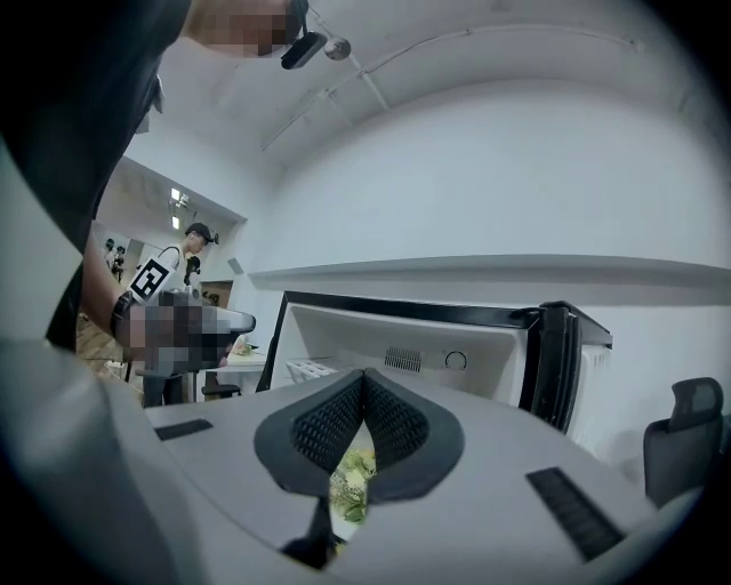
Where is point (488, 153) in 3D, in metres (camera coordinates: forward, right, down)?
(0.610, 0.603, -0.662)

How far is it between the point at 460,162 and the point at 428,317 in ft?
2.998

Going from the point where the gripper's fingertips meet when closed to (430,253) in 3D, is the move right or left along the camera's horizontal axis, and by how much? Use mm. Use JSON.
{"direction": "right", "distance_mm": 274}

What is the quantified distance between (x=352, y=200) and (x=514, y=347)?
1.125 metres

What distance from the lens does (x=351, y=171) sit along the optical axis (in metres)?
1.147

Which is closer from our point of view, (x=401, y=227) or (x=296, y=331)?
(x=296, y=331)

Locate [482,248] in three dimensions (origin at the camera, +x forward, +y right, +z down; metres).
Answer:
(0.567, 0.440, -0.149)

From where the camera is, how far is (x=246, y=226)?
1.735m

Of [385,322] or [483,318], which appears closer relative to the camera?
[483,318]

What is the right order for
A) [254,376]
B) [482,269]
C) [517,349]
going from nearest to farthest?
[517,349] → [482,269] → [254,376]

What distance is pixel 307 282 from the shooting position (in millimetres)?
1236

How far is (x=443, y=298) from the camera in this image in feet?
2.291

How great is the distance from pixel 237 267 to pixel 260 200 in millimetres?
911

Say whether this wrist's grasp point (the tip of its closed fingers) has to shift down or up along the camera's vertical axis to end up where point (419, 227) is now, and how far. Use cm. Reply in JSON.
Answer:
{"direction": "up", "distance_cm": 32.4}

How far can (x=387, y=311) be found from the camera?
22.4cm

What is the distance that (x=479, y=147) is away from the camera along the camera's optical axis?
0.641 meters

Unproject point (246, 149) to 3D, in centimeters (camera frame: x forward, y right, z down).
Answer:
(156.8, -152.1, -177.1)

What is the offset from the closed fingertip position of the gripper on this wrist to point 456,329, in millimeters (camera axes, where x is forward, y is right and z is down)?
(74, 111, -5)

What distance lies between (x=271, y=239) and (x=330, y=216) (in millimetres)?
861

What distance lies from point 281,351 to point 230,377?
186.8 centimetres

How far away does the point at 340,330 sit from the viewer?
1.354 feet

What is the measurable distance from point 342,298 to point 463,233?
606 mm

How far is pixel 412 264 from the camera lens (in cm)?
77.4

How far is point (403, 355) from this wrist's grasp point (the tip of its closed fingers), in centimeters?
30.6

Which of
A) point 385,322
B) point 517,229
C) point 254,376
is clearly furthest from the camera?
point 254,376

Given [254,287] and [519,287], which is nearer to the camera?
[519,287]

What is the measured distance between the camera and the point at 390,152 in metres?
0.977
